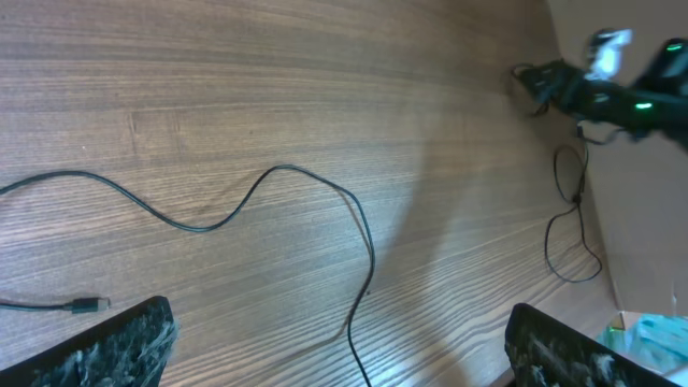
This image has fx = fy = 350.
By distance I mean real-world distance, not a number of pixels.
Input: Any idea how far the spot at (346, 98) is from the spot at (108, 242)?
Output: 30.0 centimetres.
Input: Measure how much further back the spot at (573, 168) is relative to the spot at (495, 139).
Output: 17.4 centimetres.
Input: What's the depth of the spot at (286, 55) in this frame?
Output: 40.2 centimetres.
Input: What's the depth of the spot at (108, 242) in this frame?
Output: 28.0 centimetres.
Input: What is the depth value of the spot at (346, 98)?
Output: 44.3 centimetres.
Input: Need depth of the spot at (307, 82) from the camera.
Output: 41.3 centimetres.
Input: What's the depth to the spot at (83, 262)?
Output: 26.9 centimetres.
